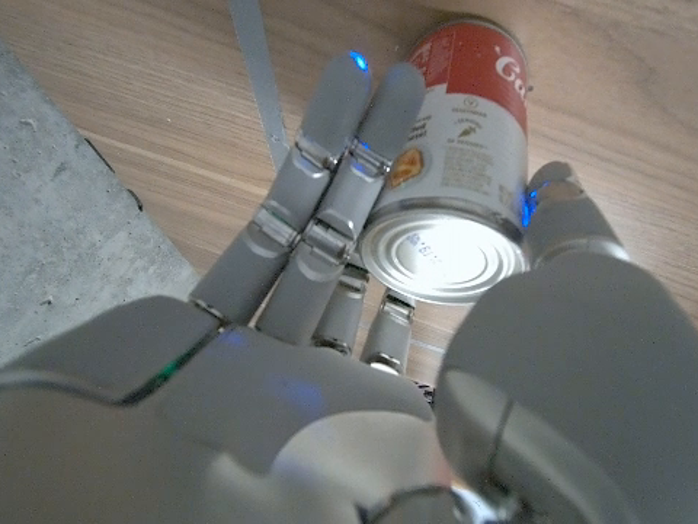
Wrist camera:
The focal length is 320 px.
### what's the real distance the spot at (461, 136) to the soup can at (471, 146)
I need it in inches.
Roughly 0.2 in in a straight line.

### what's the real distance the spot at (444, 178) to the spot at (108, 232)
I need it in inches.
Roughly 17.8 in in a straight line.

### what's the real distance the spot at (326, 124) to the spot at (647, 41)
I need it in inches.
Roughly 5.8 in in a straight line.

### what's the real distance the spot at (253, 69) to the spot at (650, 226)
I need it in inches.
Roughly 10.7 in in a straight line.

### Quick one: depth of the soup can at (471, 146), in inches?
It's 4.0 in away.

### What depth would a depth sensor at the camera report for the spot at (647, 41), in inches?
Estimated at 4.9 in.

